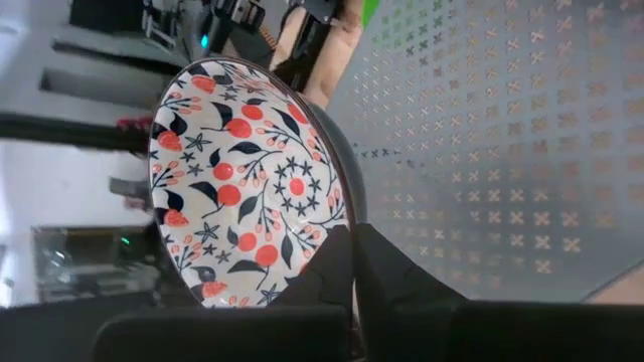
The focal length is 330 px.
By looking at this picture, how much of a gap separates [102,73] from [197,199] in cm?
526.0

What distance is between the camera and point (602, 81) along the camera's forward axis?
13.9cm

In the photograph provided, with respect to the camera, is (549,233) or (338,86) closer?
(549,233)

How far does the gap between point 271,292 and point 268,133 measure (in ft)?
0.252

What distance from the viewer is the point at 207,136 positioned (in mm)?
165

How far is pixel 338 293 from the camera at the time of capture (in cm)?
6.3

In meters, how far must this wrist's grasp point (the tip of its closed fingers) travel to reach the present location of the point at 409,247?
0.122

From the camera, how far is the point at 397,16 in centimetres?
24.3

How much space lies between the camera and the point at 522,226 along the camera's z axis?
0.527ft

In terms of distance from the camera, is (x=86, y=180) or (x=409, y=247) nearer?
(x=409, y=247)

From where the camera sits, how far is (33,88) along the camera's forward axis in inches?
159.06

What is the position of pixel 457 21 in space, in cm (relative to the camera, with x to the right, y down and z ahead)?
(8.5, -10.0, 20.0)

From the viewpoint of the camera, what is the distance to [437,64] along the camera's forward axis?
21.1 centimetres

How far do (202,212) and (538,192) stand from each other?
0.168 meters

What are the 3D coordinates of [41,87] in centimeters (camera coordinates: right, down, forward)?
(-355.5, -122.2, 412.3)

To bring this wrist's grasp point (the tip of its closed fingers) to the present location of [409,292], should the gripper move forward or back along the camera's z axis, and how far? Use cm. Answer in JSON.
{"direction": "back", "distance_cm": 4.5}

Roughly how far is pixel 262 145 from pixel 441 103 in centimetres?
11.9

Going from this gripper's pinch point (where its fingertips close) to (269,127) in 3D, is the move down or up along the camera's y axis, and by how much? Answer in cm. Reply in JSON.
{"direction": "up", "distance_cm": 4.6}

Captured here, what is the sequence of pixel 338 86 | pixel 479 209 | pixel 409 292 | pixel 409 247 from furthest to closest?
pixel 338 86 > pixel 409 247 > pixel 479 209 > pixel 409 292

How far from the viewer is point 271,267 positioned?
16.2 cm

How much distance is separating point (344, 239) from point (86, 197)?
5812mm

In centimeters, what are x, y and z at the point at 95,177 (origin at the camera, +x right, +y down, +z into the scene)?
(-333.2, -8.9, 479.0)

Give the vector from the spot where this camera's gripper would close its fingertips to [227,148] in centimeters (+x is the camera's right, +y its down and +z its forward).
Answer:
(-5.8, -3.7, 5.8)

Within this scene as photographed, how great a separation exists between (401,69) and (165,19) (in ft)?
15.808

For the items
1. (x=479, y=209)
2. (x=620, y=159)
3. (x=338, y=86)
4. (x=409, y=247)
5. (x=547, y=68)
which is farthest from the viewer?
(x=338, y=86)

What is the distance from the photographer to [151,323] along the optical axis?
0.035 metres

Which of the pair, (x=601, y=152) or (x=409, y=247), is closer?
(x=601, y=152)
